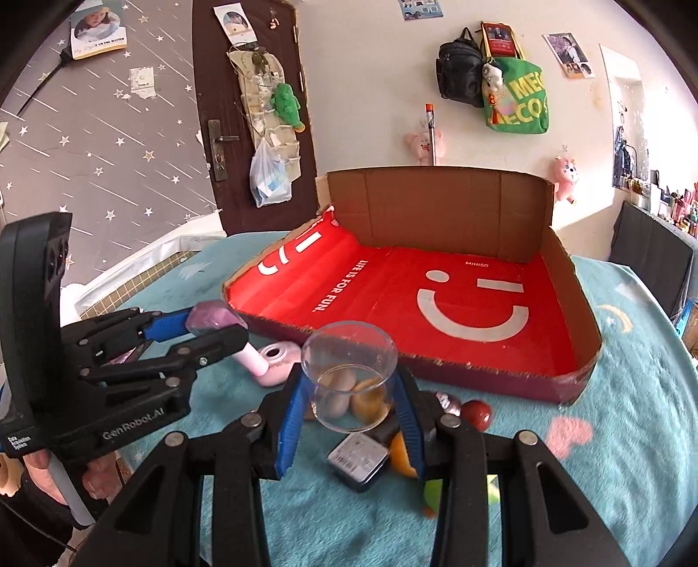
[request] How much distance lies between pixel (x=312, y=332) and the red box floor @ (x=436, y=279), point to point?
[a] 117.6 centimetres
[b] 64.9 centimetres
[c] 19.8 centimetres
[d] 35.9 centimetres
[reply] [c] 19.8 centimetres
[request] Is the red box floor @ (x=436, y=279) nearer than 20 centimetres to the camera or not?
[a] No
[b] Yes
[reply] [a] No
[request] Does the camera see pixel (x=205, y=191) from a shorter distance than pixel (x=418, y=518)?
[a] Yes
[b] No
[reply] [b] No
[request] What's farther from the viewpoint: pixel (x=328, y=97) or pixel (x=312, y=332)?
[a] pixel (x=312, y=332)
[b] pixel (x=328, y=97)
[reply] [b] pixel (x=328, y=97)
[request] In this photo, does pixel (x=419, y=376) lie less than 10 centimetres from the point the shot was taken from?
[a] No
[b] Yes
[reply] [a] No
